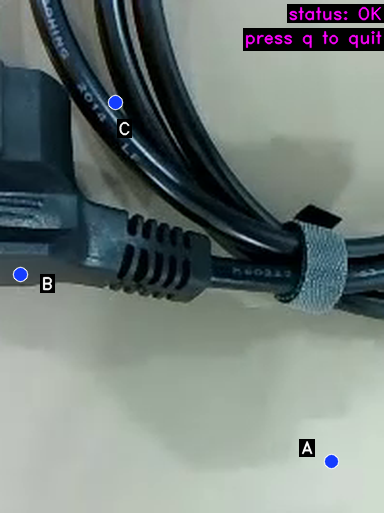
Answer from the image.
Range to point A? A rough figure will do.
7 inches

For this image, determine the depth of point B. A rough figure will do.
5 inches

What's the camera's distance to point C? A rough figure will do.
6 inches

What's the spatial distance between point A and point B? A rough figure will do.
4 inches

